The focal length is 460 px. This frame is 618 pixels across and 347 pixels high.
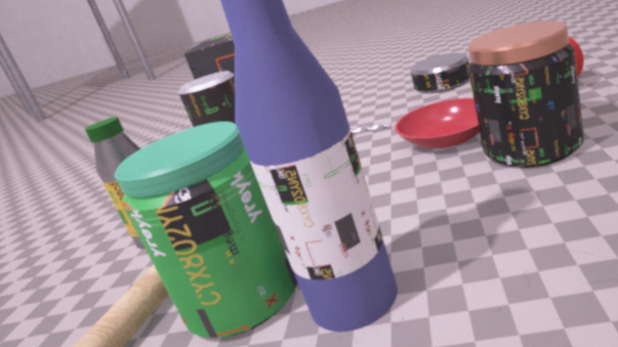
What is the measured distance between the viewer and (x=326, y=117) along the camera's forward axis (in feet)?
0.784

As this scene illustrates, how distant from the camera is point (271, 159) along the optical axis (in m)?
0.244

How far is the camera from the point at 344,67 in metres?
0.976

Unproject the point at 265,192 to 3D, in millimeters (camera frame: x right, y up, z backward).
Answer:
(-23, -10, -263)

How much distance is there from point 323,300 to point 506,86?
0.219 metres

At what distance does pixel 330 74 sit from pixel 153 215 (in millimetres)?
726

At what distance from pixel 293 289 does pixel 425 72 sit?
1.342 ft

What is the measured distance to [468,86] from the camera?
0.619 metres

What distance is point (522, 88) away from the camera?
0.347 m

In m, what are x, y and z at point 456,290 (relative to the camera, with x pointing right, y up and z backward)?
(0.091, -0.072, -0.285)

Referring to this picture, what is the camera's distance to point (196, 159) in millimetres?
272

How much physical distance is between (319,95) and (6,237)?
0.574 metres

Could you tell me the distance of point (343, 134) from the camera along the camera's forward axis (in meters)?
0.250

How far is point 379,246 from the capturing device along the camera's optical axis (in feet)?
0.921

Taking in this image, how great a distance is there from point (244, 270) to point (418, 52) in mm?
714

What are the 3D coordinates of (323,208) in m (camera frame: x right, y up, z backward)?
(0.008, -0.018, -0.252)

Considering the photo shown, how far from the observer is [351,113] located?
2.206ft

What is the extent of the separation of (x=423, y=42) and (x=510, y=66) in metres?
0.655
